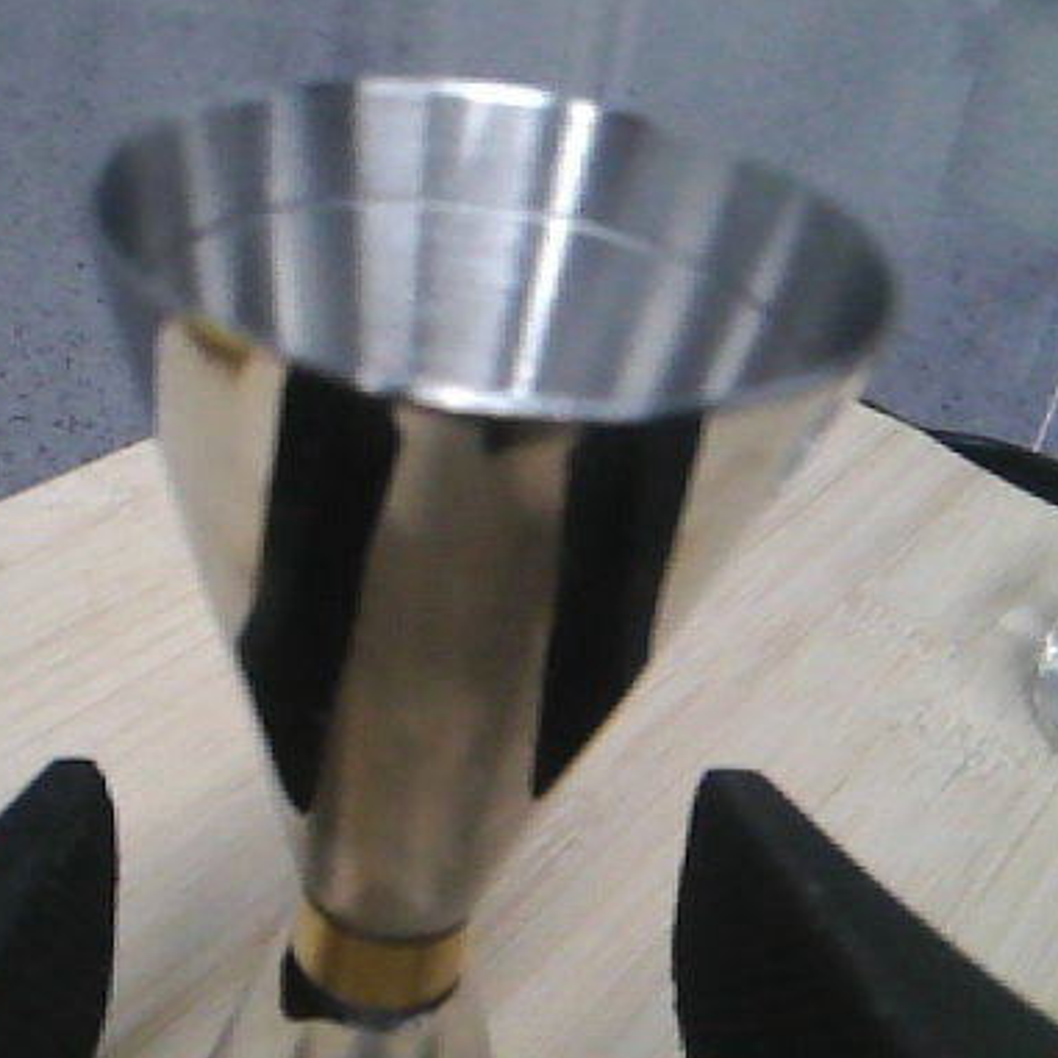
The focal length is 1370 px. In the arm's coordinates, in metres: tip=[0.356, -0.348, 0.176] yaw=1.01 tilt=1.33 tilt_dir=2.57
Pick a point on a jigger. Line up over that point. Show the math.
Jigger: at (498, 345)
Where the gripper would land: (380, 1042)
Offset right in the image ≈ 0.003 m
Offset up in the image ≈ 0.012 m
Image right, in the arm's axes = (cos(yaw), sin(yaw)) = (cos(1.01), sin(1.01)) = (0.532, 0.847)
Image up, in the arm's axes = (-sin(yaw), cos(yaw)) = (-0.847, 0.532)
Move = offset right × image right + offset up × image up = 0.003 × (0.532, 0.847) + 0.012 × (-0.847, 0.532) = (-0.009, 0.009) m
Goal = tip + move = (0.356, -0.348) + (-0.009, 0.009) = (0.347, -0.339) m
Length of the move = √((-0.009)² + 0.009²) = 0.013 m
Lined up before moving (within 0.02 m)? 0.013 < 0.02, so yes
